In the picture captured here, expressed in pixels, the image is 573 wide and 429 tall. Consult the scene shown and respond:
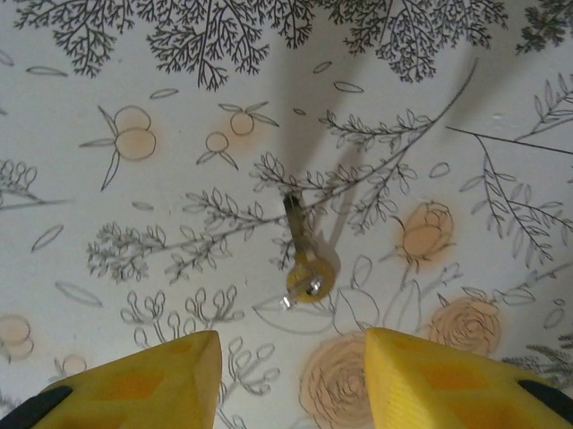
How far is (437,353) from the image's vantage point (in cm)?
7.4

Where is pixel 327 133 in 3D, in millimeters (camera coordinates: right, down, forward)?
(11, -24, 105)

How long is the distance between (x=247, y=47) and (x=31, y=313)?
10.0 cm

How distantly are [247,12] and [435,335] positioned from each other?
0.118 metres

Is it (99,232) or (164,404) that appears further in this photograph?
(99,232)

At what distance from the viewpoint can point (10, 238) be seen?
98 mm

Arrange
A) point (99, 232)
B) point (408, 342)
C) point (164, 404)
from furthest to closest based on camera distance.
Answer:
point (99, 232) → point (408, 342) → point (164, 404)

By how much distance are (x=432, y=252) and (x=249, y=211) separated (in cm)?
6.1

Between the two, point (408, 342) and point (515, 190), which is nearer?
point (408, 342)

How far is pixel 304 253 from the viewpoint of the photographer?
4.30 inches

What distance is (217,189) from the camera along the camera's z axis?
4.06 inches

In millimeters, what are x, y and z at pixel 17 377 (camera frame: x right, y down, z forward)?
(-82, 49, 104)

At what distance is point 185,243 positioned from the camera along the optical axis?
0.104 meters

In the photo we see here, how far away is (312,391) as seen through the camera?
0.381ft

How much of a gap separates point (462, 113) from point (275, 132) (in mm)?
59

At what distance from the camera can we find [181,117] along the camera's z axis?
0.325 feet

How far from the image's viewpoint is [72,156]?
97mm
